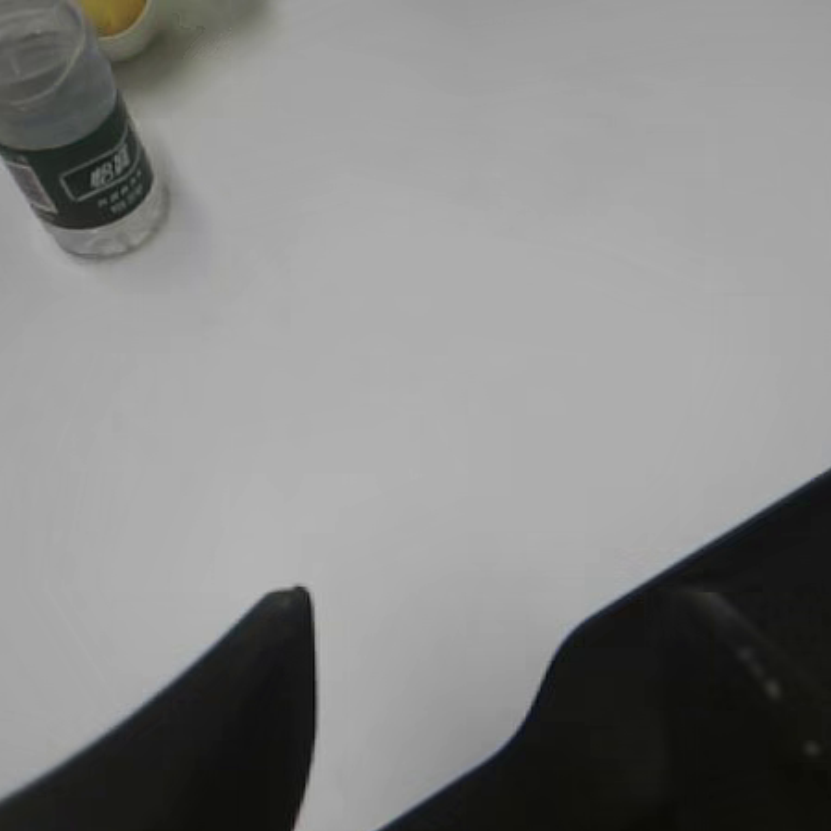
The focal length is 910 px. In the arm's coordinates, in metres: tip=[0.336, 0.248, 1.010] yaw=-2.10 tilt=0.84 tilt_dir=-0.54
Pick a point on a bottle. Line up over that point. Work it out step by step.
Bottle: pixel (32, 73)
Spot straight below the gripper: (469, 806)
Gap right in the picture ~ -0.173 m
Gap up in the picture ~ 0.256 m
Picture right, in the arm's axes = (cos(yaw), sin(yaw)) = (cos(-2.10), sin(-2.10)) = (-0.505, -0.863)
Picture up, in the arm's axes = (-sin(yaw), cos(yaw)) = (0.863, -0.505)
Move = gap right * picture right + gap up * picture up = -0.173 * (-0.505, -0.863) + 0.256 * (0.863, -0.505) = (0.308, 0.020) m
Target = tip + move = (0.336, 0.248) + (0.308, 0.020) = (0.644, 0.268) m
Distance to move = sqrt(0.308**2 + 0.020**2) = 0.309 m
Lined up to begin with (within 0.02 m)? 0.309 >= 0.02, so no
